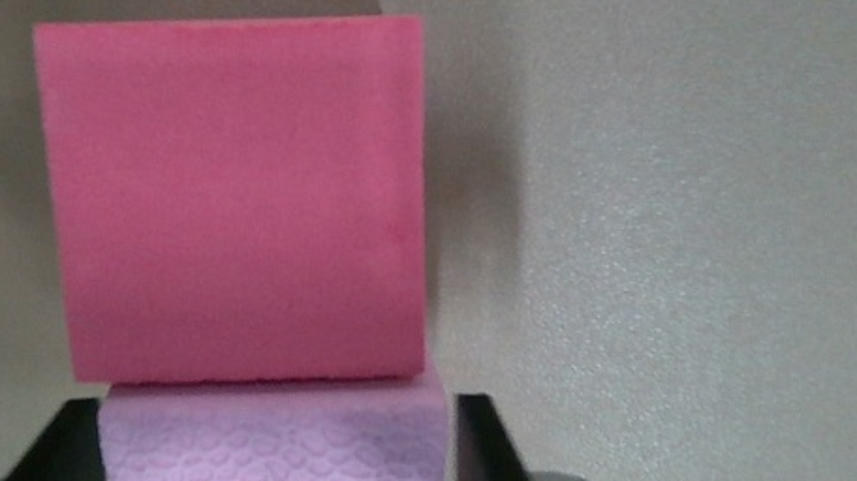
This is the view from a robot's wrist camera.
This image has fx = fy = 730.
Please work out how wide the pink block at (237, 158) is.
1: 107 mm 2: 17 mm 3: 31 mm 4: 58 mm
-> 4
